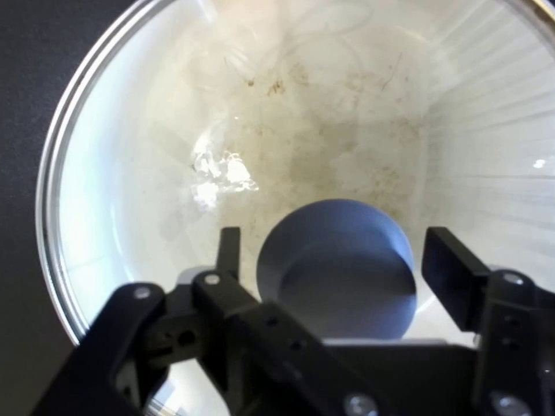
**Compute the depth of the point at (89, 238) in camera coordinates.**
Roughly 23.0 centimetres from the viewpoint.

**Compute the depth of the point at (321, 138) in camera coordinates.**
Roughly 25.8 centimetres from the viewpoint.

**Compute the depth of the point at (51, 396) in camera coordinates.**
Roughly 7.7 centimetres from the viewpoint.

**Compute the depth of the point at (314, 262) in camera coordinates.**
Roughly 15.6 centimetres from the viewpoint.

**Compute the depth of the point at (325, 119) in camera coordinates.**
Roughly 25.5 centimetres from the viewpoint.

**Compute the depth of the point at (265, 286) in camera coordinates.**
Roughly 16.7 centimetres from the viewpoint.

